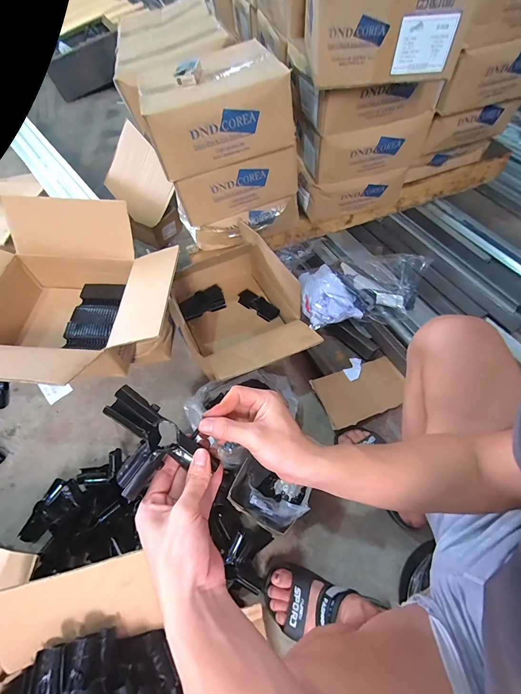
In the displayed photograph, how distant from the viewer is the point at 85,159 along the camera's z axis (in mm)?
1459

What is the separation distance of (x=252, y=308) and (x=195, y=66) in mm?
580

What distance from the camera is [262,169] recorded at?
2.484 feet

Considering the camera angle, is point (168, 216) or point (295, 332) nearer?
point (295, 332)

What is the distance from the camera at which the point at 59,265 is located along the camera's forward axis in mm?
819

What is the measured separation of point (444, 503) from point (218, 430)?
274mm

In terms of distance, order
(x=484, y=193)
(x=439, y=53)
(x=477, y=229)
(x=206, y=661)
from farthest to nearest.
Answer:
(x=484, y=193), (x=477, y=229), (x=439, y=53), (x=206, y=661)

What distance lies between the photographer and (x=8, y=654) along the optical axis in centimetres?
48.7

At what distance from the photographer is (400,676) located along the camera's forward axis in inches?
12.53

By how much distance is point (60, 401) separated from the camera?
0.875m

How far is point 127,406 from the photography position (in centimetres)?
31.3

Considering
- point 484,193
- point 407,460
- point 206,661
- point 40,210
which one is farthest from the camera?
point 484,193

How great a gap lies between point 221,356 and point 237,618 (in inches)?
20.72

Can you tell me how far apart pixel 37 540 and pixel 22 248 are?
0.684m

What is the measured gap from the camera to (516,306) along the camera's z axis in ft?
3.016

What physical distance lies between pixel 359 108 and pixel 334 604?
1033 millimetres

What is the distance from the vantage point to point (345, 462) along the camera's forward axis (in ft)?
1.124

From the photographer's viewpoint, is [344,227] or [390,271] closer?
[390,271]

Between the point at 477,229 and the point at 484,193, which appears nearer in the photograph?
the point at 477,229

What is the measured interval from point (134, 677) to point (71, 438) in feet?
1.779

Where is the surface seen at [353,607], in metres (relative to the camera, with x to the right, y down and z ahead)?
(0.162, 0.452, 0.540)

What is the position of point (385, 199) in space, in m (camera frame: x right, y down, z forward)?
(0.402, -0.476, 1.004)

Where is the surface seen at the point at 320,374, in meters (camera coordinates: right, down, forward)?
(0.165, 0.076, 0.853)
